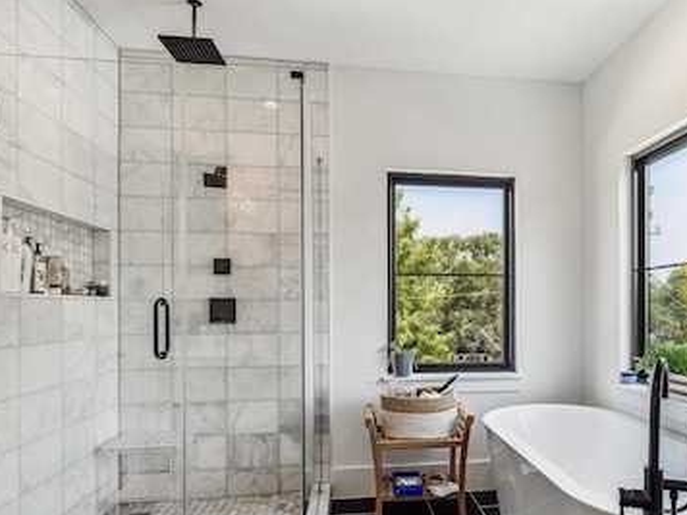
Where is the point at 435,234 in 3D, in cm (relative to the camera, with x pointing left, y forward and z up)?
(-63, 330, 15)

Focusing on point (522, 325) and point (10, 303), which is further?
point (522, 325)

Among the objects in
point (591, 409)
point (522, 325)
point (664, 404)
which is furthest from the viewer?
point (522, 325)

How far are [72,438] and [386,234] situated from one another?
1.98 meters

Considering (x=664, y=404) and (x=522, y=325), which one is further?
(x=522, y=325)

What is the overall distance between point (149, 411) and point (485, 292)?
2084 mm

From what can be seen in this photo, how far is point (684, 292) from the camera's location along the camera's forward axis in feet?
7.69

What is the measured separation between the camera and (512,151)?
3.25m

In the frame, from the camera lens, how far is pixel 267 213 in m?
2.77

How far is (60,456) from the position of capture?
2.48m

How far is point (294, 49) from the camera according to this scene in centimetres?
315

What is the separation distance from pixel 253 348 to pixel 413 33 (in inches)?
75.9

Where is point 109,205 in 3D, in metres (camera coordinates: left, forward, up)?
(1.14, 2.78, 0.24)

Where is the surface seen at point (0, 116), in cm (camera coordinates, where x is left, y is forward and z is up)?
(130, 226, 53)

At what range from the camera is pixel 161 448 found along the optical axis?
8.26 feet

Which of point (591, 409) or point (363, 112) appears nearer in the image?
point (591, 409)

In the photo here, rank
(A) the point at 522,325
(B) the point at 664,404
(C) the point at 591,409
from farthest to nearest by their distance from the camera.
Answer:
1. (A) the point at 522,325
2. (C) the point at 591,409
3. (B) the point at 664,404

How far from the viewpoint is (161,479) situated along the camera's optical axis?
253cm

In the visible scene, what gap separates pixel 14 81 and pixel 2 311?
36.9 inches

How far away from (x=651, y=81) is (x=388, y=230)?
1.70 m

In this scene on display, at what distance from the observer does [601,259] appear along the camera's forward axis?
295 centimetres

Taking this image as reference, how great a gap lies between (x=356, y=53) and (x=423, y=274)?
1411mm

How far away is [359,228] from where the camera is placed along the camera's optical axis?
10.5 feet
